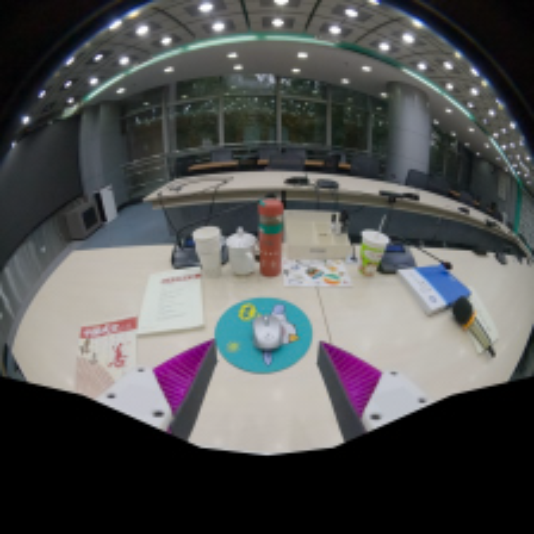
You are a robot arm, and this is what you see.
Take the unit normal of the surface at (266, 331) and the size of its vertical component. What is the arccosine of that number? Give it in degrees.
about 3 degrees
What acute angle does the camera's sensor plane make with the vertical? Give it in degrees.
about 35 degrees
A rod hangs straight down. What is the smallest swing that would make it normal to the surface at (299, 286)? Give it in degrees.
about 0 degrees
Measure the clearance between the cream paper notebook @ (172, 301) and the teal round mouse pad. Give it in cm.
about 3.5 cm
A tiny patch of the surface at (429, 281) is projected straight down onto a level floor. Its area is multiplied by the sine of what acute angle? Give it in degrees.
about 88 degrees
